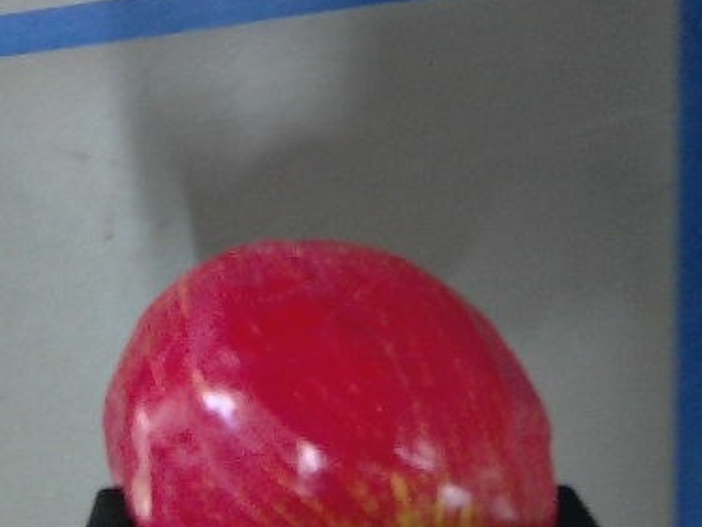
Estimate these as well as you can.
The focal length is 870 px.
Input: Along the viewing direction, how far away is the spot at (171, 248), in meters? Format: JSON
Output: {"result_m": 0.222}
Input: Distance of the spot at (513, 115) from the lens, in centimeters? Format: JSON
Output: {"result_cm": 21.1}
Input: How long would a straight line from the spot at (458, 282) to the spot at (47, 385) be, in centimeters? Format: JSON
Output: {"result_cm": 11.4}
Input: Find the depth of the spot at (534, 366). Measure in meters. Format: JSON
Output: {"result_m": 0.235}
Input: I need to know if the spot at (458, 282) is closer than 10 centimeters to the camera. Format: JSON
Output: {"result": false}
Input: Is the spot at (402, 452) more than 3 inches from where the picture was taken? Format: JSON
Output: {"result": true}
